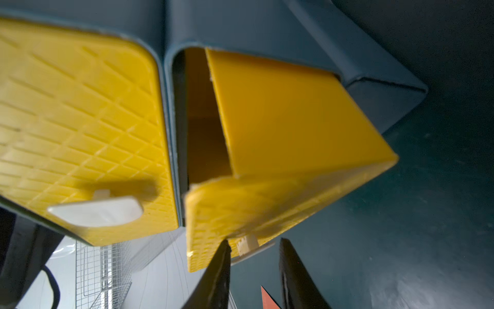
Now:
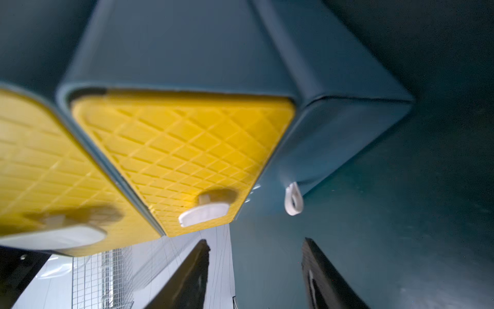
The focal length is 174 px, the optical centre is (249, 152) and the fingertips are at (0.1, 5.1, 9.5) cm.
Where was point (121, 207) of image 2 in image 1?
[161, 184]
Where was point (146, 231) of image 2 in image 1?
[168, 218]
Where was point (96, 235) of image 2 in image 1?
[135, 212]
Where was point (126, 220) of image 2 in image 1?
[158, 202]
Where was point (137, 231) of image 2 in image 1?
[160, 218]
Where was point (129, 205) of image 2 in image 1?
[169, 183]
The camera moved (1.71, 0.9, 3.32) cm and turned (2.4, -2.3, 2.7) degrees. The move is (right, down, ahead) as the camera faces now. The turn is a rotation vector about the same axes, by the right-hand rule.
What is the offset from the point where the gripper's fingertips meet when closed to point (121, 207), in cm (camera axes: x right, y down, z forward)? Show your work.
Match in image 1: (161, 184)
Lens distortion: small
Corrected for the turn = (161, 184) rotated by (-2.4, 2.3, -2.7) degrees = (171, 195)
Disparity in x = 171 - 121 = 50 px
Pixels from centre = 171 - 249 = -78 px
Depth = (focal length * move right - pixels from centre * move ahead) / disparity = (174 * 1.71 - (-78) * 3.32) / 50 = (297.54 - (-258.96)) / 50 = 556.5 / 50 = 11.1 cm
Right of the camera: about -8.2 cm
Down from the camera: about 3.3 cm
Offset = (right, down, depth) - fingertips = (-8.2, 3.3, 11.1) - (0.1, 5.1, 9.5) = (-8.3, -1.8, 1.6) cm
Between the fingers? no
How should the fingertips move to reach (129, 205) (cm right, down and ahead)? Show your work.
Match in image 1: (169, 183)
Lens distortion: small
Corrected for the turn = (169, 183) rotated by (-2.4, 2.3, -2.7) degrees = (178, 194)
Disparity in x = 178 - 129 = 49 px
Pixels from centre = 178 - 249 = -71 px
Depth = (focal length * move right - pixels from centre * move ahead) / disparity = (174 * 1.71 - (-71) * 3.32) / 49 = (297.54 - (-235.72)) / 49 = 533.26 / 49 = 10.9 cm
Right of the camera: about -7.6 cm
Down from the camera: about 3.1 cm
Offset = (right, down, depth) - fingertips = (-7.6, 3.1, 10.9) - (0.1, 5.1, 9.5) = (-7.7, -2.0, 1.4) cm
Between the fingers? no
